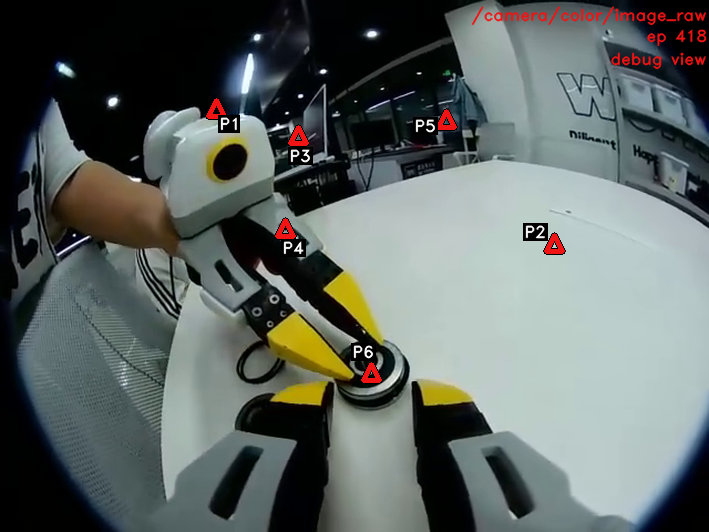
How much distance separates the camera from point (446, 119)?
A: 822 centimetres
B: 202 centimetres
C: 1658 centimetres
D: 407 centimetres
B
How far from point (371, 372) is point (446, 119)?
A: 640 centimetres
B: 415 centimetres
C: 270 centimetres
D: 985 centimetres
C
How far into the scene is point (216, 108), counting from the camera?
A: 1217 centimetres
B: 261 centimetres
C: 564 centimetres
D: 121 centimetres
B
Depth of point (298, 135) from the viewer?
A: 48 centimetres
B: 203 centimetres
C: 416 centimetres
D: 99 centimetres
C
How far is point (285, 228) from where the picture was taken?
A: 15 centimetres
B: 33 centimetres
A
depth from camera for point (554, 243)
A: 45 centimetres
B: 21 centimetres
B
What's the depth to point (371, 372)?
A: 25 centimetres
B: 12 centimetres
B
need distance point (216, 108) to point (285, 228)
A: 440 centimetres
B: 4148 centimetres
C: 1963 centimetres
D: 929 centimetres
A
